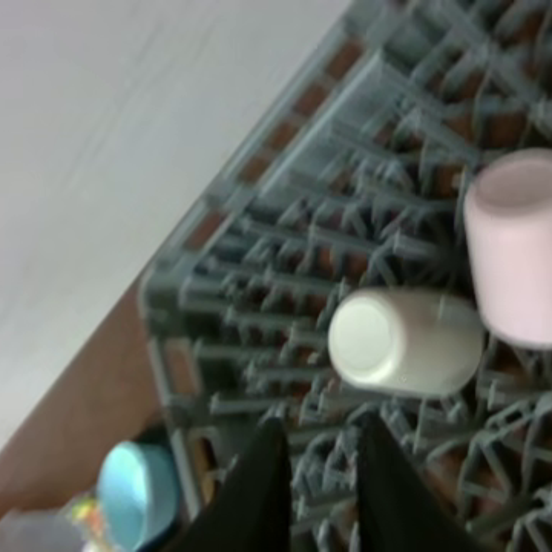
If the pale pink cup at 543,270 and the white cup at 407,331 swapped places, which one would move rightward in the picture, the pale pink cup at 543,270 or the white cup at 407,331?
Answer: The white cup
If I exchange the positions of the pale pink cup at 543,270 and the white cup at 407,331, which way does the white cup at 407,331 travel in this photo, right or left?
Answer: Right
